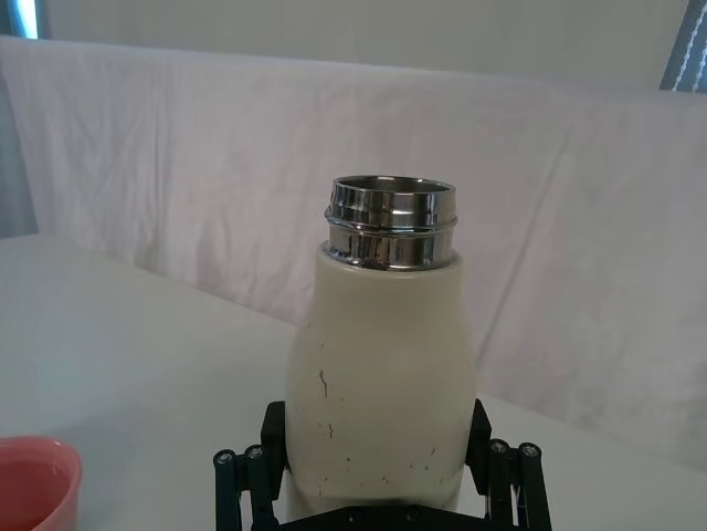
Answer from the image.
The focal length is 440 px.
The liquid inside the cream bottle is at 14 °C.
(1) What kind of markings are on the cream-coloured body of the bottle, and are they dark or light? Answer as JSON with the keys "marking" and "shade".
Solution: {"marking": "scratches and specks", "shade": "dark"}
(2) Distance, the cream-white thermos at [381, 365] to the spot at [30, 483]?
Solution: Approximately 7.5 inches.
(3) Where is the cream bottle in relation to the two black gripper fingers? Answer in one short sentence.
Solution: The cream bottle is between the two black gripper fingers.
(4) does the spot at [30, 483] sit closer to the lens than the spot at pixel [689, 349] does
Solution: Yes.
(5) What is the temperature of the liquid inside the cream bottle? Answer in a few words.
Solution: 14 °C
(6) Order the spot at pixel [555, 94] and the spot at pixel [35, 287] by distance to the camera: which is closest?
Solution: The spot at pixel [555, 94].
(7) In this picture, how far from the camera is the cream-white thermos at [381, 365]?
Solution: Approximately 5.3 inches.
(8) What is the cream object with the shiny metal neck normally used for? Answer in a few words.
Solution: Holding drinks
